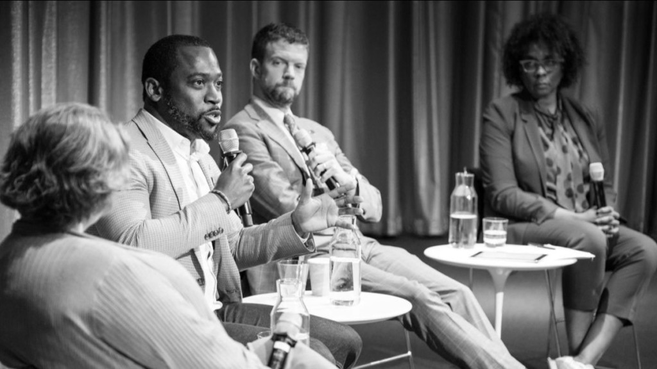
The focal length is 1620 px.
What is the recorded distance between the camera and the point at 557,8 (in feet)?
38.1

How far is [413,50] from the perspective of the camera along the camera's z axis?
11359mm

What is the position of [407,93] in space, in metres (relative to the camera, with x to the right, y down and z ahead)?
(0.57, -0.65, 11.66)

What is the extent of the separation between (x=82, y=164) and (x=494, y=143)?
517 centimetres

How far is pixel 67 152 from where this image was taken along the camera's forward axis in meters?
2.35

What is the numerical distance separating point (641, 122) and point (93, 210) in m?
9.46

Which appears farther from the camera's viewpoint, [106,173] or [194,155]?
[194,155]

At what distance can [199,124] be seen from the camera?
4.46m

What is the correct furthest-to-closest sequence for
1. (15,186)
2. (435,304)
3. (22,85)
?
1. (22,85)
2. (435,304)
3. (15,186)

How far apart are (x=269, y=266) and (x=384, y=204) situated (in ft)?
19.9

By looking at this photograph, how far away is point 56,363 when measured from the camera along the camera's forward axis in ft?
7.55

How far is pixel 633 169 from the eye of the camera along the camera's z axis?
11.6m

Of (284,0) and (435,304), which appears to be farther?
(284,0)

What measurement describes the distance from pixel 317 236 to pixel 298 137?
517mm

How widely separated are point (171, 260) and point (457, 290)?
3.22m

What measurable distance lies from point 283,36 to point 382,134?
510cm

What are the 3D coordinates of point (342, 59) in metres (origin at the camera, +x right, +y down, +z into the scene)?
(0.10, -0.87, 11.27)

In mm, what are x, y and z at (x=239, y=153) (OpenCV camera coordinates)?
(-245, -86, 4461)

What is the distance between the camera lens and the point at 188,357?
2322mm

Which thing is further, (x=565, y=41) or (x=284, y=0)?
(x=284, y=0)

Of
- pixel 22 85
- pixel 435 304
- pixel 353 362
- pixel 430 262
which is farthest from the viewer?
pixel 430 262

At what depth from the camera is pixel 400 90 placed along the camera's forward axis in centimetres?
1166

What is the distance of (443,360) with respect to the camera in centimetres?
706
